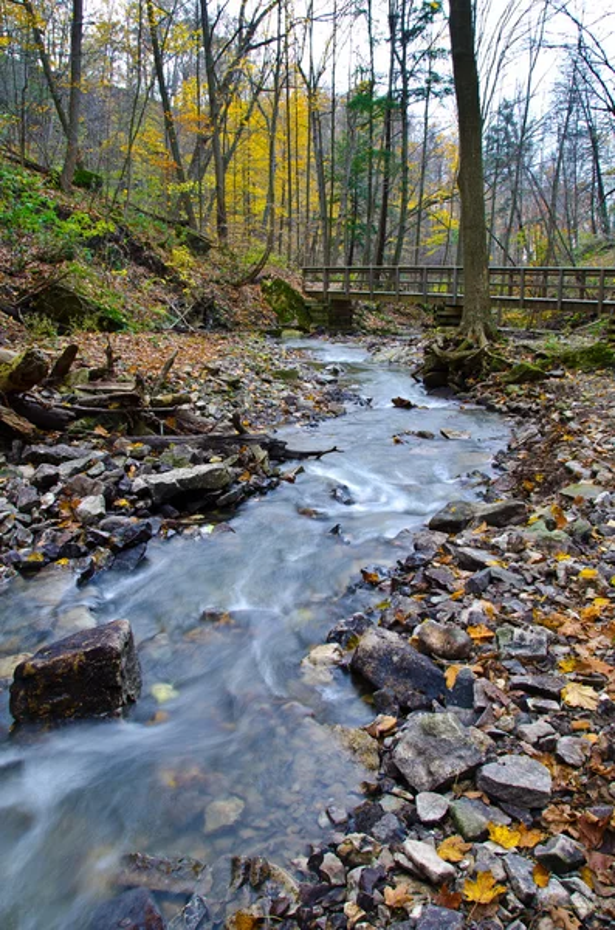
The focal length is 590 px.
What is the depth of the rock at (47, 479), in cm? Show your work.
Opposite edges: (32, 478), (59, 478)
Real span ≈ 25.0 cm
Apparent span = 59 - 32 = 27 px
Distance from the camera = focal length · real span / apparent span = 590 · 25.0 / 27 = 546.3 cm
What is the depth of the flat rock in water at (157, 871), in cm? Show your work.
Opposite edges: (118, 869), (210, 880)
Real span ≈ 36.7 cm
Apparent span = √((210 - 118)² + (880 - 869)²) = 93 px
Distance from the camera = focal length · real span / apparent span = 590 · 36.7 / 93 = 232.8 cm
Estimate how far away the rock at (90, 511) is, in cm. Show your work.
Opposite edges: (74, 510), (105, 510)
Real span ≈ 26.4 cm
Apparent span = 105 - 74 = 31 px
Distance from the camera = focal length · real span / apparent span = 590 · 26.4 / 31 = 502.5 cm
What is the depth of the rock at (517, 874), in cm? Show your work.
Opposite edges: (510, 852), (528, 903)
Real span ≈ 17.4 cm
Apparent span = √((528 - 510)² + (903 - 852)²) = 54 px
Distance from the camera = focal length · real span / apparent span = 590 · 17.4 / 54 = 190.1 cm
